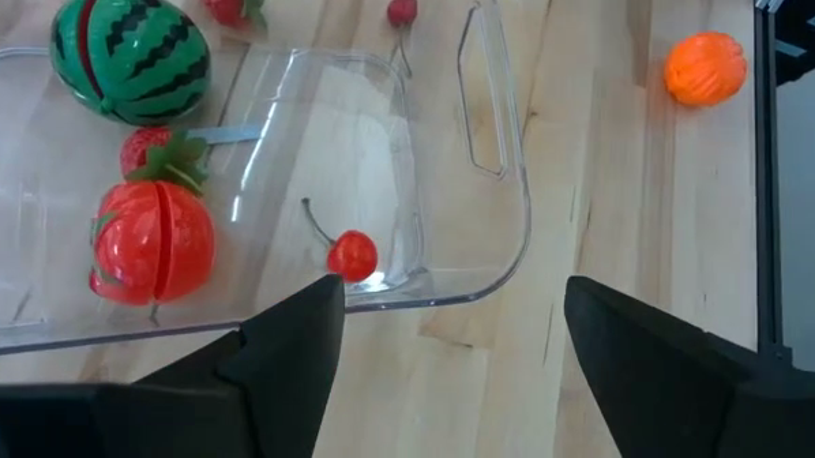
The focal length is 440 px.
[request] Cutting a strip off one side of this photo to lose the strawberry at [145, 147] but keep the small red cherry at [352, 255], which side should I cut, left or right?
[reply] left
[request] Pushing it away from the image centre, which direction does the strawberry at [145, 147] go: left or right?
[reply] left
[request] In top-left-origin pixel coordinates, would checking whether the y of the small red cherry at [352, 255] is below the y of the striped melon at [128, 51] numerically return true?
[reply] no
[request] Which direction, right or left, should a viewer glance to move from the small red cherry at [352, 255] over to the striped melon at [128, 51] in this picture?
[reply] left
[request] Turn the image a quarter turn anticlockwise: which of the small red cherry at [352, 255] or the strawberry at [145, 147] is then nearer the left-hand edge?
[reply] the strawberry
